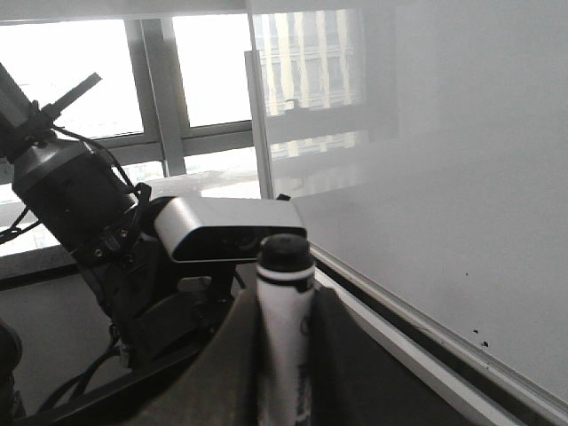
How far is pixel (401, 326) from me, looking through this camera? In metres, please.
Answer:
0.467 m
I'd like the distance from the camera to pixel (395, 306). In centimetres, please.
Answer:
45.3 cm
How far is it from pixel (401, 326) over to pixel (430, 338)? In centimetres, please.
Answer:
6.1 cm
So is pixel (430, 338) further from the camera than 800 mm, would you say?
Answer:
No
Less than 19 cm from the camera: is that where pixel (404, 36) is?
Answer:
No
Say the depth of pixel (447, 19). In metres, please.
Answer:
0.318 m
